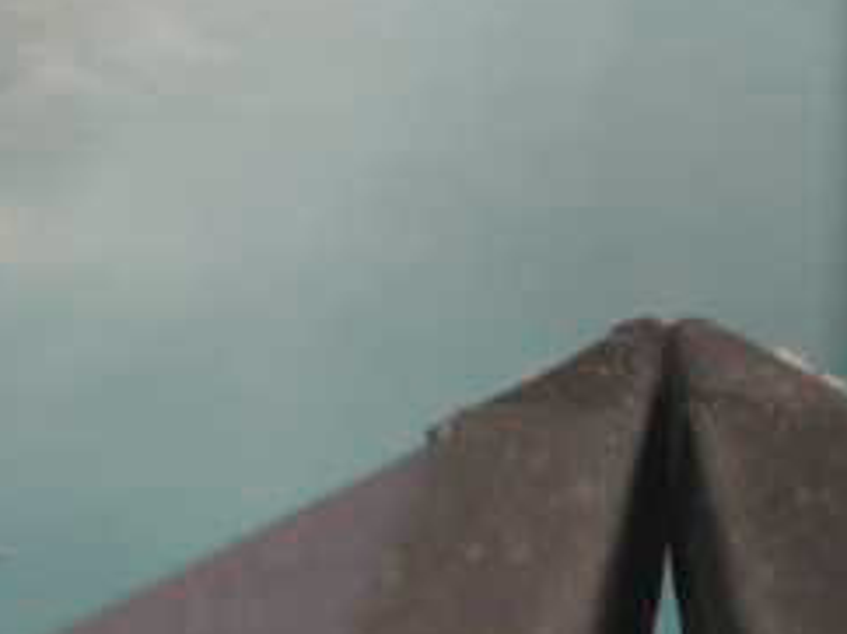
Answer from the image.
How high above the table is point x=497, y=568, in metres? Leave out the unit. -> 0.186
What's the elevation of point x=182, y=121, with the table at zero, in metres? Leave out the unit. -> 0.000
